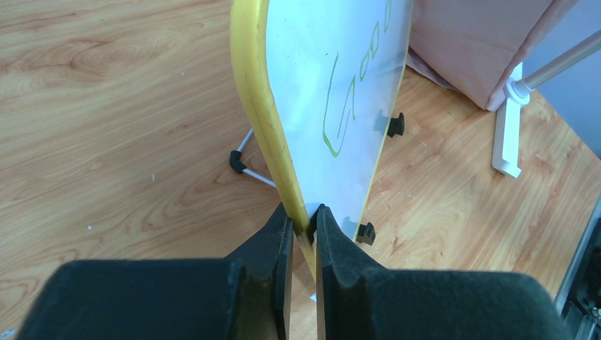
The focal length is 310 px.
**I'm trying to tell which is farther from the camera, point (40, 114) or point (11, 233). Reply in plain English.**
Probably point (40, 114).

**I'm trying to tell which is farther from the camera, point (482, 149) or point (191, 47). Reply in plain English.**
Probably point (482, 149).

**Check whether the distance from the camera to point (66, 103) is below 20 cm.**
No.

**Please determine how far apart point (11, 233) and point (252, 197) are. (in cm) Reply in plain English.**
Somewhere around 18.8 cm.

